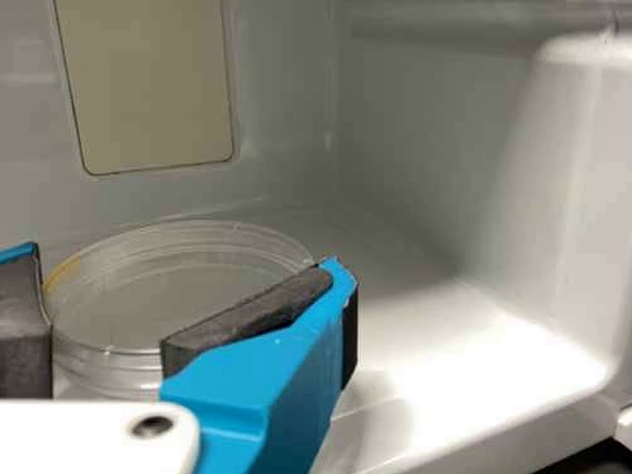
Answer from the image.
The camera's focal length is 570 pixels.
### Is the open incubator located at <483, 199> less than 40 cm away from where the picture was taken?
Yes

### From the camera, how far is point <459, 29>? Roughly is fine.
Close to 28 cm.

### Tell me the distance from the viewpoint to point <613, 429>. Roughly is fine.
Looks like 25 cm.

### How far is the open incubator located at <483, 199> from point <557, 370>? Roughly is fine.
I'd say 9 cm.

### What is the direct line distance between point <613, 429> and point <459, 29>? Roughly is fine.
They're about 20 cm apart.

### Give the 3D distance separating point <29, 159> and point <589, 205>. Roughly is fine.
Looks like 32 cm.

